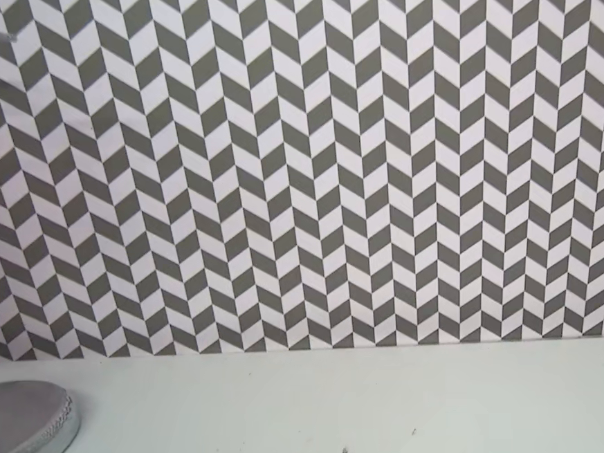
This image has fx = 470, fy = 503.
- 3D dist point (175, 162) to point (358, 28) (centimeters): 21
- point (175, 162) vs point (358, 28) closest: point (358, 28)
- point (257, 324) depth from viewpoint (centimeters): 53
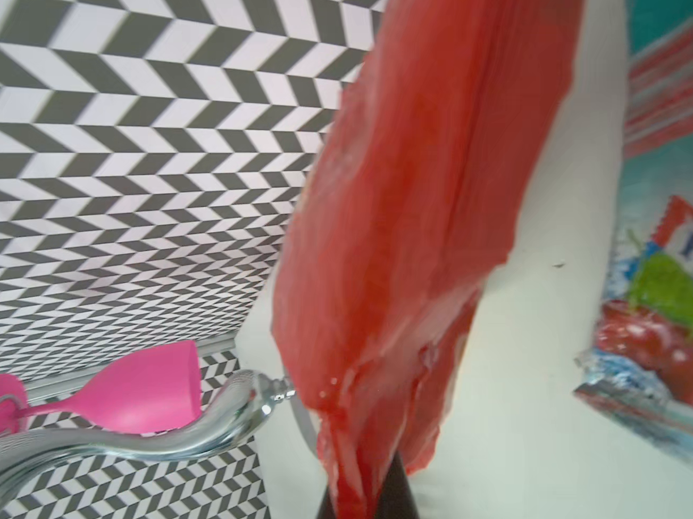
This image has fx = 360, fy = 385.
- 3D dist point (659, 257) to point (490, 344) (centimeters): 7
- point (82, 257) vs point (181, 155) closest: point (181, 155)
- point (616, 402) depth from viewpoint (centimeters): 11
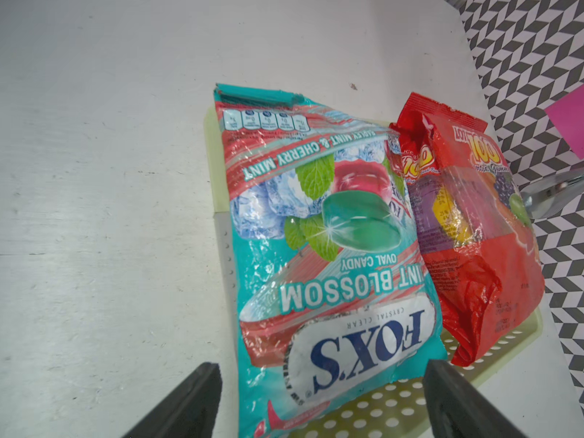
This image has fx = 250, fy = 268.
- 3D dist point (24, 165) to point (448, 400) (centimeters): 26
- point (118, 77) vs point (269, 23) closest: point (118, 77)
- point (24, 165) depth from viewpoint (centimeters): 17
